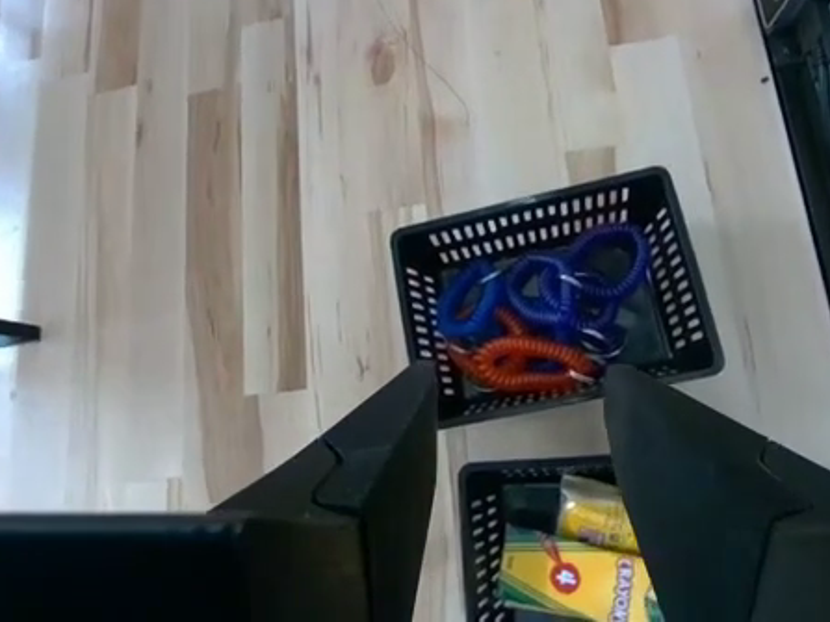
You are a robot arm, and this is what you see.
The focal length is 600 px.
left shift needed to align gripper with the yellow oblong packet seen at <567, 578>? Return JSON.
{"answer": false}
